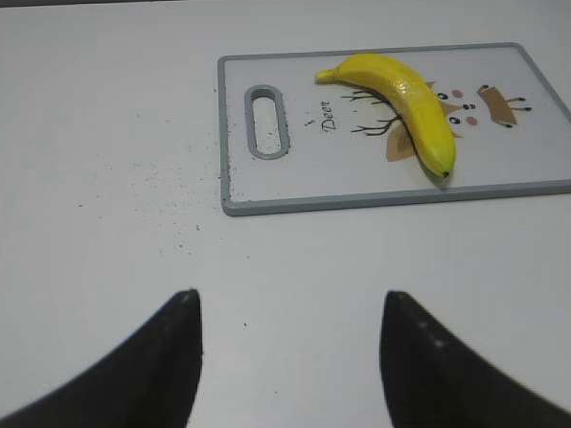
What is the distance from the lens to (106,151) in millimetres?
456

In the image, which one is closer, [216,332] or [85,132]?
[216,332]

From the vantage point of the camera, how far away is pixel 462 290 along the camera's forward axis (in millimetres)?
365

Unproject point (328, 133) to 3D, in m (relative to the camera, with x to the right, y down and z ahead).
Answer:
(0.042, -0.080, 0.463)

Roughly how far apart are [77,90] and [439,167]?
15.24 inches

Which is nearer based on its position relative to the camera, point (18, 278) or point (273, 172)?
point (18, 278)

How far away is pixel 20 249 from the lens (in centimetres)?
39.1

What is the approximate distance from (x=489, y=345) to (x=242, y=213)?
0.21 meters

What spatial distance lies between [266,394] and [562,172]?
326mm

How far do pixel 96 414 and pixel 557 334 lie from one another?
0.36 meters

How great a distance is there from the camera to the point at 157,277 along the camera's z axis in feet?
1.23

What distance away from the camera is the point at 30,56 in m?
0.55

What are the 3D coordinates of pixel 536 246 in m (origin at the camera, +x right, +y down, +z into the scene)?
(0.204, 0.026, 0.388)

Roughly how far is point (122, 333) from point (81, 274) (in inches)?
2.56

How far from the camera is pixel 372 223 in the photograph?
40.6 cm

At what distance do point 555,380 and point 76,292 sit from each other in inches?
13.78

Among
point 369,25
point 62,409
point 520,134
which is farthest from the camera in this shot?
point 369,25

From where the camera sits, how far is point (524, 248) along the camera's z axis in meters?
0.39

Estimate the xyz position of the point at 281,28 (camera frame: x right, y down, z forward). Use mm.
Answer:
(-5, -231, 581)

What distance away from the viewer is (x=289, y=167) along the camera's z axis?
43.8 centimetres

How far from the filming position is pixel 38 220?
40.8 cm

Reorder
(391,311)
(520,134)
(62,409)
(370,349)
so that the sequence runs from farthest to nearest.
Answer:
(520,134) → (370,349) → (391,311) → (62,409)

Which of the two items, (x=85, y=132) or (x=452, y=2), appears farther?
(x=452, y=2)
